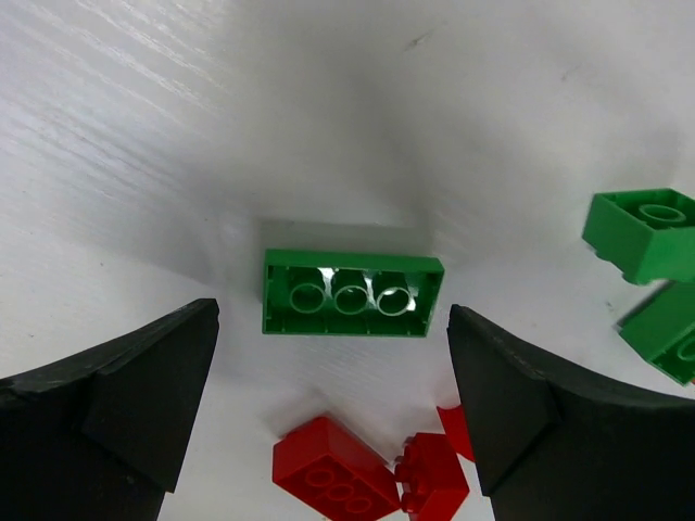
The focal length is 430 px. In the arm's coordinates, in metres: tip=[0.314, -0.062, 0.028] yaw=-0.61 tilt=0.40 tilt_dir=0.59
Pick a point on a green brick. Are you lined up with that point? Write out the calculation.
Green brick: at (317, 292)
Going straight down, the gripper lands at: (328, 303)
Error right in the picture ≈ -0.003 m
Error up in the picture ≈ 0.003 m
Picture right, in the arm's axes = (cos(yaw), sin(yaw)) = (cos(-0.61), sin(-0.61)) = (0.820, -0.573)
Picture up, in the arm's axes = (-sin(yaw), cos(yaw)) = (0.573, 0.820)
Move = error right × picture right + error up × picture up = -0.003 × (0.820, -0.573) + 0.003 × (0.573, 0.820) = (-0.001, 0.004) m
Target = tip + move = (0.314, -0.062) + (-0.001, 0.004) = (0.313, -0.058) m
Length of the move = √((-0.001)² + 0.004²) = 0.004 m
Lined up (within 0.02 m)? 0.004 < 0.02, so yes
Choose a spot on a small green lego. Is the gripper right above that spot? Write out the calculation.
Small green lego: at (659, 330)
Going straight down, the gripper lands at: (328, 303)
Error right in the picture ≈ 0.138 m
Error up in the picture ≈ -0.022 m
Picture right, in the arm's axes = (cos(yaw), sin(yaw)) = (cos(-0.61), sin(-0.61)) = (0.820, -0.573)
Picture up, in the arm's axes = (-sin(yaw), cos(yaw)) = (0.573, 0.820)
Move = error right × picture right + error up × picture up = 0.138 × (0.820, -0.573) + (-0.022) × (0.573, 0.820) = (0.101, -0.097) m
Target = tip + move = (0.314, -0.062) + (0.101, -0.097) = (0.415, -0.159) m
Length of the move = √(0.101² + (-0.097)²) = 0.140 m
Lined up (within 0.02 m)? 0.140 ≥ 0.02, so no
